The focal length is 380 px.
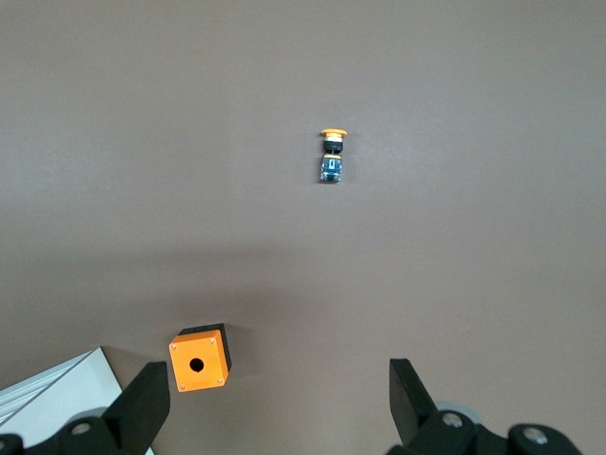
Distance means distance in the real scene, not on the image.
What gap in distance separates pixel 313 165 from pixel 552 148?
38.2 centimetres

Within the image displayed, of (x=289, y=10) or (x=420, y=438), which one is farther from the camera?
(x=289, y=10)

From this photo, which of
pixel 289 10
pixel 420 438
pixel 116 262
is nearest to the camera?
pixel 420 438

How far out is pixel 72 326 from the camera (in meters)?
0.619

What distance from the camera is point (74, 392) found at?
1.712 feet

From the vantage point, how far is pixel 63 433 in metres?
0.101

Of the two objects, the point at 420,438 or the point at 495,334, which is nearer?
the point at 420,438

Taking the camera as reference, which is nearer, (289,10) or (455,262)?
(289,10)

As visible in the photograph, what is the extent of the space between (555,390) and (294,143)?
0.609 m

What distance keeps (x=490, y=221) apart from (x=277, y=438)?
0.513 m

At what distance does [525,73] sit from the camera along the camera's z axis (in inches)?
22.90

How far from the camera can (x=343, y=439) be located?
2.114 feet

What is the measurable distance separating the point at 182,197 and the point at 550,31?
0.627 meters

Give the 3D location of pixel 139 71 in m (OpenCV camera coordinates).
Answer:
(-0.253, -0.242, 0.580)

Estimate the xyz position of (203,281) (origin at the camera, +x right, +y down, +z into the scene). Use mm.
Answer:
(-162, 88, 614)

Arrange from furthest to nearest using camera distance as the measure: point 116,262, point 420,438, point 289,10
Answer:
point 116,262
point 289,10
point 420,438

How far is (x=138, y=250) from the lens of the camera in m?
0.609

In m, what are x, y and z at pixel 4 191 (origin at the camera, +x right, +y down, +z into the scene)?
(-0.477, -0.058, 0.597)

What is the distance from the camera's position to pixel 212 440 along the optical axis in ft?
2.112

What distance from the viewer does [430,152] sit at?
594 millimetres

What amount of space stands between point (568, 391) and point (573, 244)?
25.5 cm

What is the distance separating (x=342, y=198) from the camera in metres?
0.601

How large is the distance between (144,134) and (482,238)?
1.858 feet
